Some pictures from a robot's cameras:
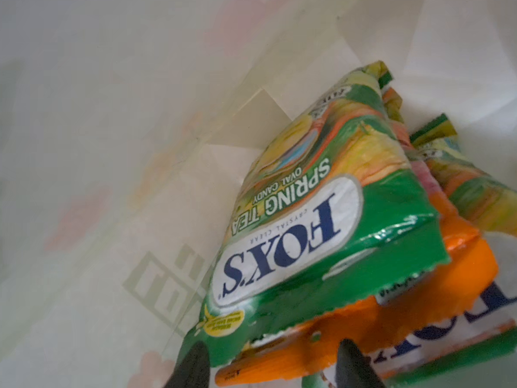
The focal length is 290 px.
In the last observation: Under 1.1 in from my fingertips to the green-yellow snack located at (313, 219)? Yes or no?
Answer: no
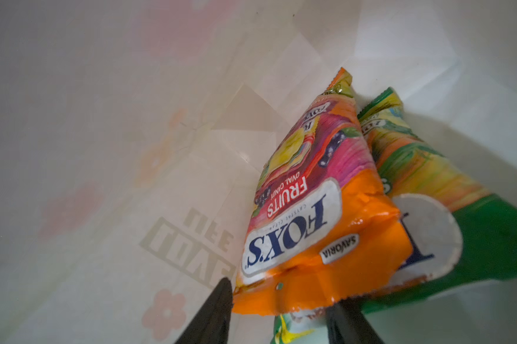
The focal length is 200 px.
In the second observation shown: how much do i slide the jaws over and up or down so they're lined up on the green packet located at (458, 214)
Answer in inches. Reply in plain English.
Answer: I'd say 3.0 in right and 1.4 in up.
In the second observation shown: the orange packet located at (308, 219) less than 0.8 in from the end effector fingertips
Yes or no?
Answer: no
